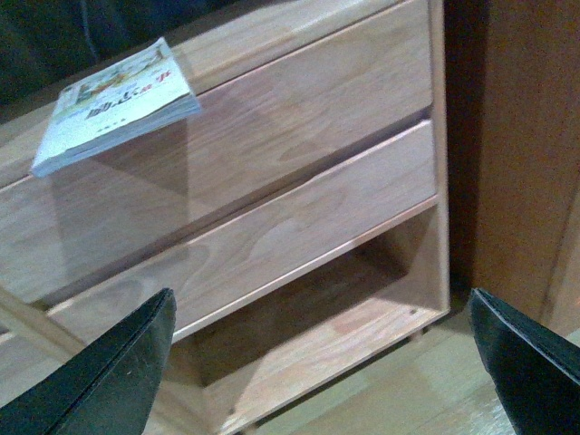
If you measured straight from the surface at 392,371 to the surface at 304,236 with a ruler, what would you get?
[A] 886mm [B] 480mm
[B]
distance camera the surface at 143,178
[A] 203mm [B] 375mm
[B]
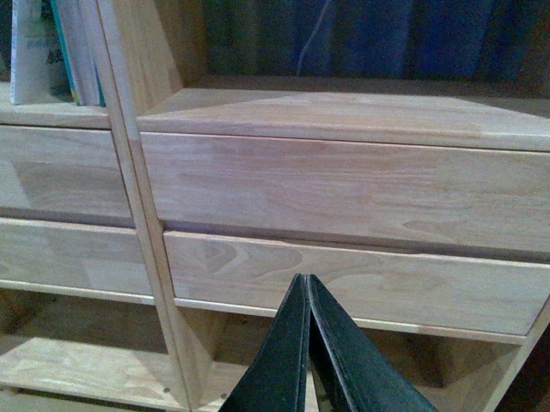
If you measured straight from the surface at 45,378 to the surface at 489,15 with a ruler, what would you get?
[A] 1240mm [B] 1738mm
[A]
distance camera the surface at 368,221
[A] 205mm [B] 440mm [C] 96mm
[B]
